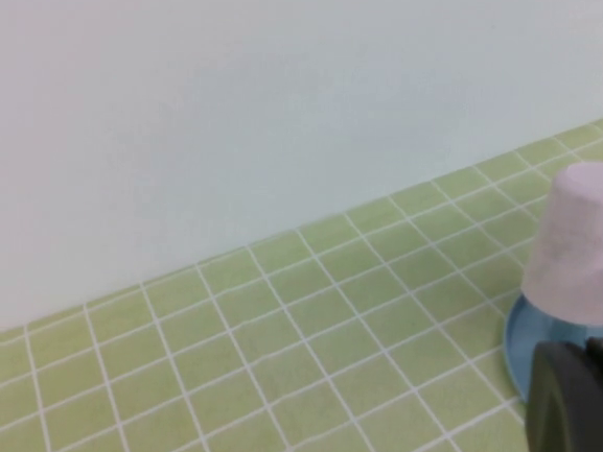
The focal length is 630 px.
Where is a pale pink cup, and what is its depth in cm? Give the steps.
Position in the image: (588, 265)
Edges: (579, 324), (602, 162)
Apparent size = √((602 - 579)² + (324 - 162)²) = 164 px
Real size ≈ 11.1 cm
Depth = focal length · real size / apparent size = 630 · 11.1 / 164 = 42.6 cm
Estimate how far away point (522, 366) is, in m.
0.511
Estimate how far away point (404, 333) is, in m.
0.554
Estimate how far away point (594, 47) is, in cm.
72.7
